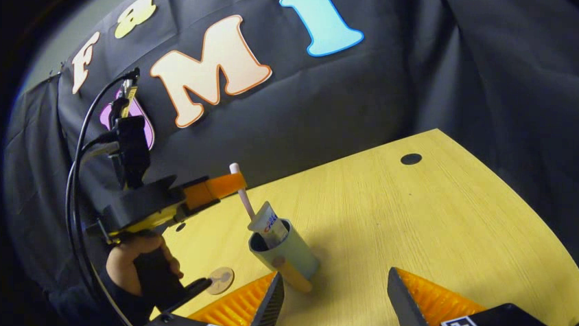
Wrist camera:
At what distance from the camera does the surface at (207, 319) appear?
Roughly 3.1 in.

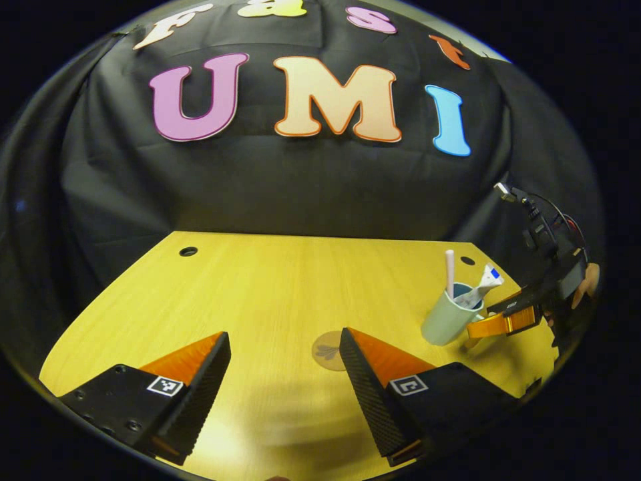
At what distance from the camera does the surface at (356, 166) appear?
Roughly 22.4 in.

